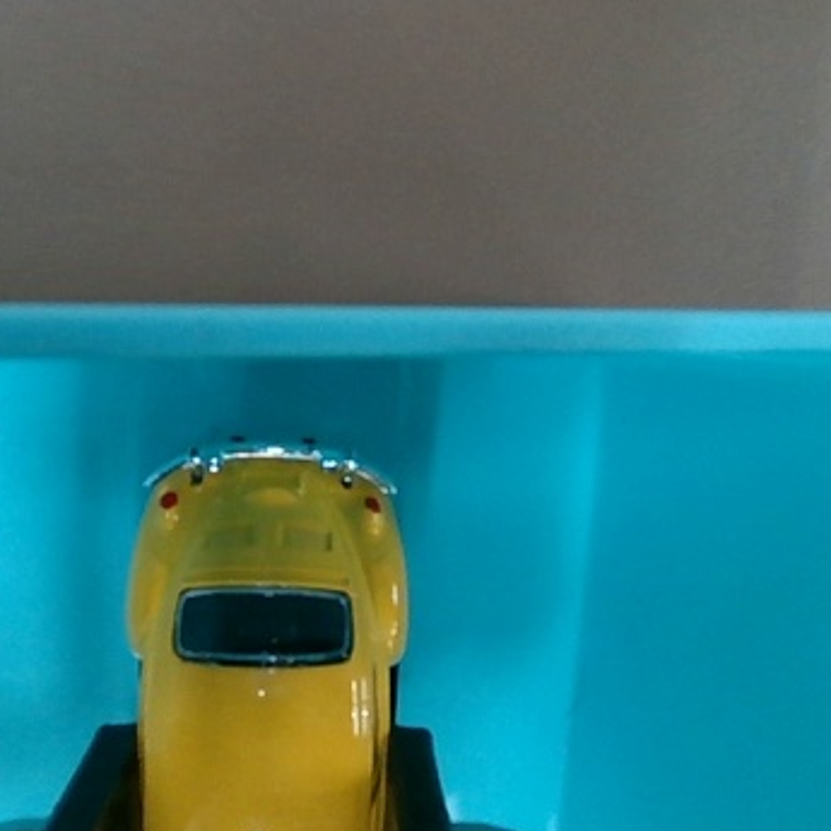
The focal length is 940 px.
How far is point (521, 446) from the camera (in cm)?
20.6
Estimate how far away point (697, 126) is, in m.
0.20
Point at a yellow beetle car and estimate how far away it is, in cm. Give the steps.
Pixel: (268, 610)
Endpoints: (140, 718), (391, 718)
Size in the image = 391 - 140 = 251 px
True size ≈ 3.7 cm
Depth = focal length · true size / size in the image = 940 · 3.7 / 251 = 13.9 cm
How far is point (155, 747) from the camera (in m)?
0.14
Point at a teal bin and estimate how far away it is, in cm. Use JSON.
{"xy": [750, 567], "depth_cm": 17.7}
